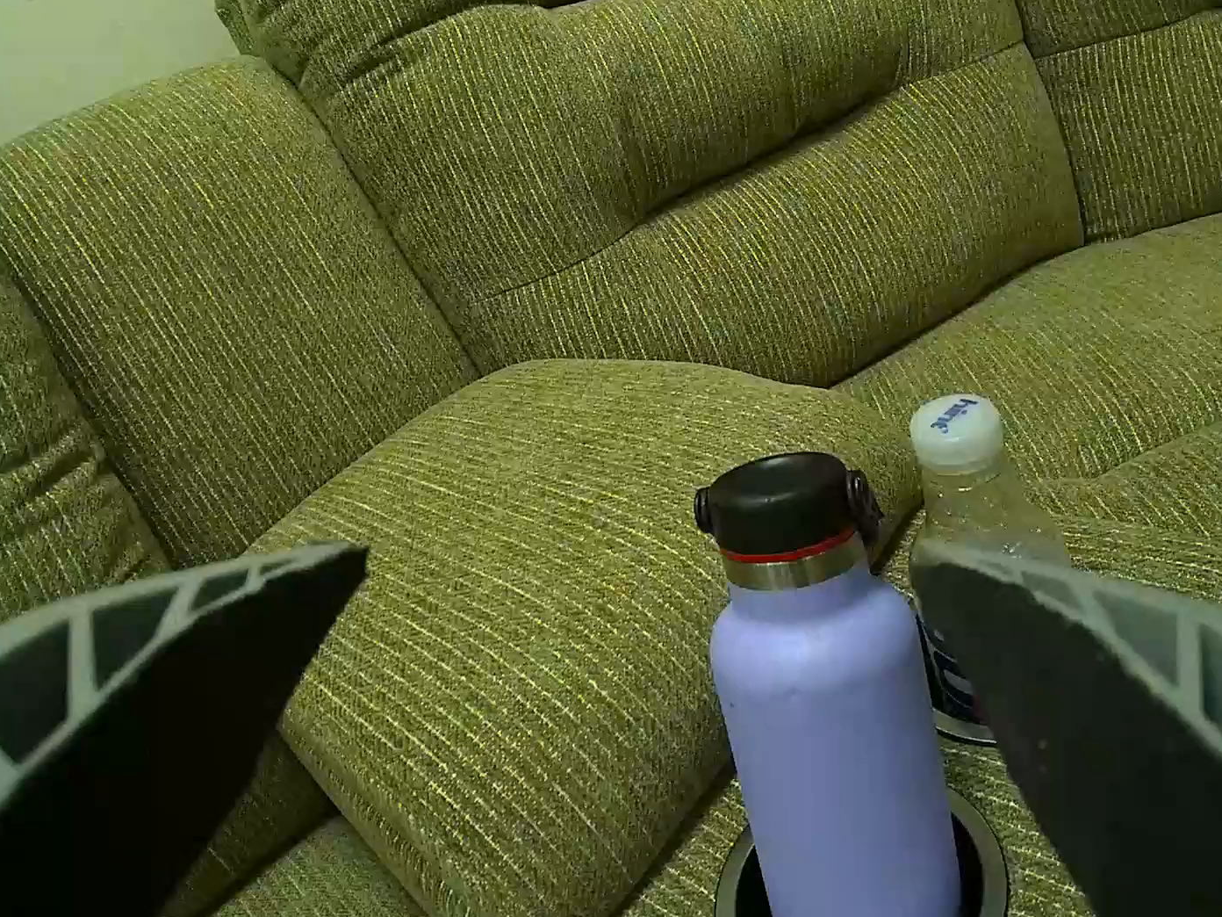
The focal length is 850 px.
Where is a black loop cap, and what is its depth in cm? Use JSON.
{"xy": [794, 501], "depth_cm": 25.6}
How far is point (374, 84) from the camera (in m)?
0.686
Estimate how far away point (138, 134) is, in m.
0.657
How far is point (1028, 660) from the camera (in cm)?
8.8
